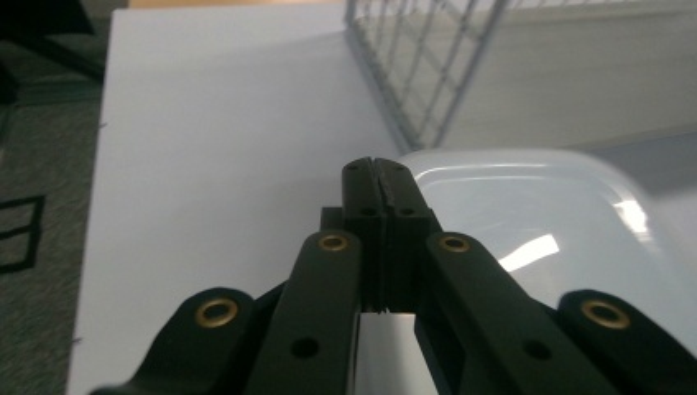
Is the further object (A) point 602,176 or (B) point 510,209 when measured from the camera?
(A) point 602,176

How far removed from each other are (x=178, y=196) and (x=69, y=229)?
0.799 m

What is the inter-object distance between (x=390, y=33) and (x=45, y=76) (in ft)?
3.874

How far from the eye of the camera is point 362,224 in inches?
3.37

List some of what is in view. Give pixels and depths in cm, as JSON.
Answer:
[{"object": "box", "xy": [543, 239], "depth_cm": 19.8}]

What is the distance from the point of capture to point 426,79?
247mm

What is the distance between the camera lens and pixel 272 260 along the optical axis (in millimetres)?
172

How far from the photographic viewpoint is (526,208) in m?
0.208

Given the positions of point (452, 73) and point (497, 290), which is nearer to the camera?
point (497, 290)

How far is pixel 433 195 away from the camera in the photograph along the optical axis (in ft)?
0.657

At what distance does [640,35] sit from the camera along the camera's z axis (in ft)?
1.020

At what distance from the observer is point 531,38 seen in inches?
11.32

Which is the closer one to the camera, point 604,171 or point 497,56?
point 604,171

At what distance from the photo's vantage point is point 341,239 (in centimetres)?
8.0

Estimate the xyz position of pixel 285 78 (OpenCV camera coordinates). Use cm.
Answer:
(-4.4, -8.3, 24.8)

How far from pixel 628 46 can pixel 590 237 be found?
0.201 meters

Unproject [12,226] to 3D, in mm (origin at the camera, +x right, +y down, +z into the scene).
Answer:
(-730, 62, 769)

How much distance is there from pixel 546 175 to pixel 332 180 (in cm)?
13.5
